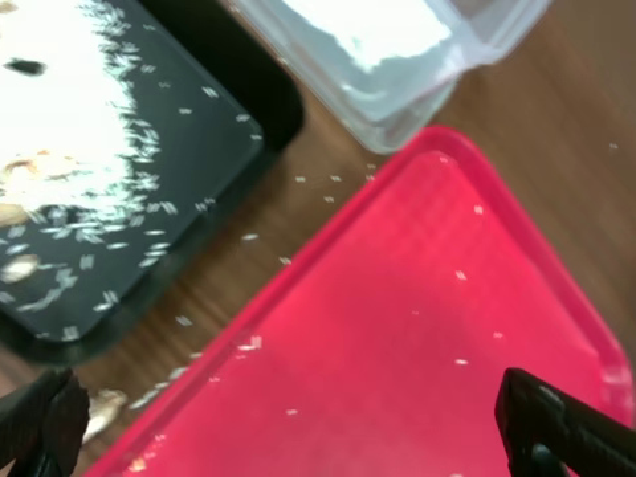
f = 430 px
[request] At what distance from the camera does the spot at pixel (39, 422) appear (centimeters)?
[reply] ~7.6 cm
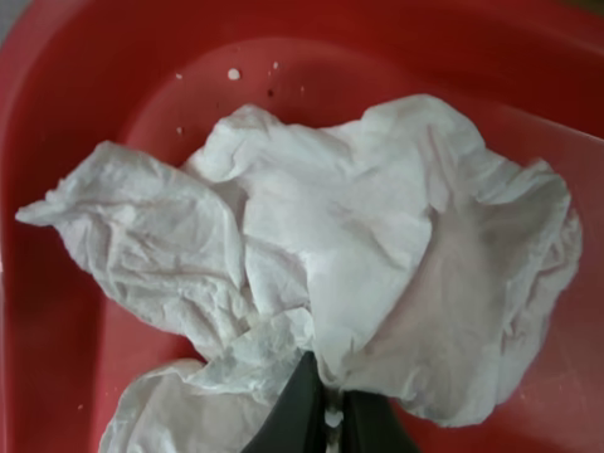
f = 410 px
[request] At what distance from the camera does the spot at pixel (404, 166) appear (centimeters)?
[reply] ~8.1 cm
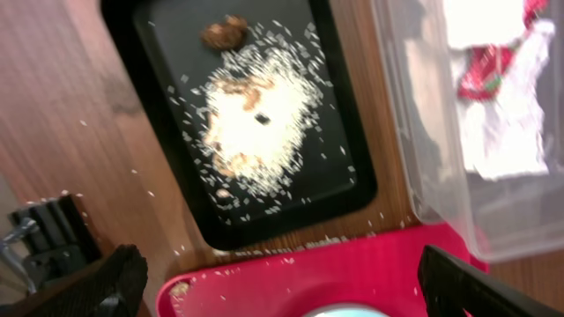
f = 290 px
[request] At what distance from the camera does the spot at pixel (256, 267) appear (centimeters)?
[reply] ~35.1 cm
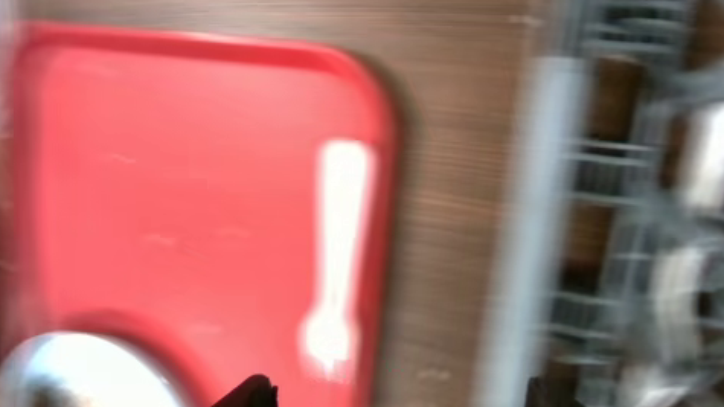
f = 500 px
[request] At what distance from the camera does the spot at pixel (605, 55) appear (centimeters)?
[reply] ~23.4 cm
